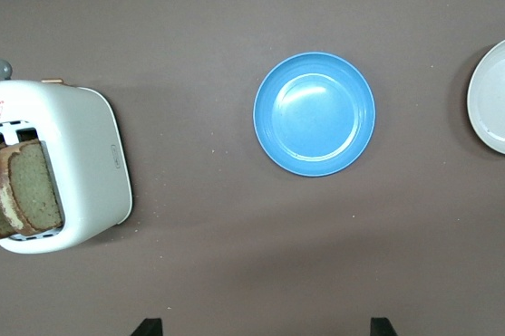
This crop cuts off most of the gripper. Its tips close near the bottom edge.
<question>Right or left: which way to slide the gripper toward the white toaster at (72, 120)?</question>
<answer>left</answer>
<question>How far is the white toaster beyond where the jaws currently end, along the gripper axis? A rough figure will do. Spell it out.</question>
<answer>three hundred nine millimetres</answer>
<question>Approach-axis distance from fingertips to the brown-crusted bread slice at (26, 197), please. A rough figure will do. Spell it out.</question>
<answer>two hundred thirty-eight millimetres</answer>
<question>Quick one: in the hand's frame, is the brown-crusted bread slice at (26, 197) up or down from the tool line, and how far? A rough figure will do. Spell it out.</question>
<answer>up thirty-five millimetres</answer>
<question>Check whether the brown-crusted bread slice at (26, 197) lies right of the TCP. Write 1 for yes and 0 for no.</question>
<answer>0</answer>
